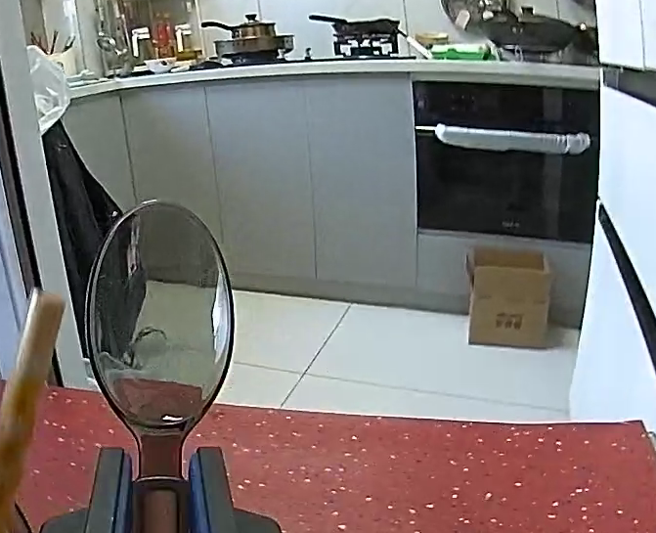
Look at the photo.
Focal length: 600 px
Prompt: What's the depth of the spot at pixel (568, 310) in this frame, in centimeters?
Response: About 176.9 cm.

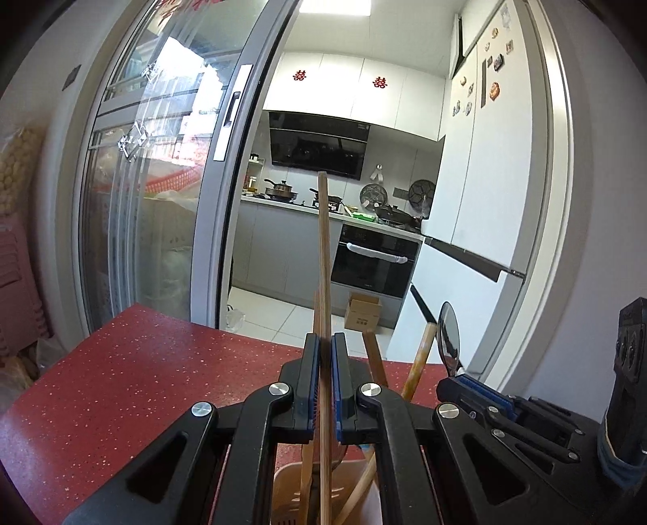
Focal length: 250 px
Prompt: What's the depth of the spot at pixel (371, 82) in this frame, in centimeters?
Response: About 156.4 cm.

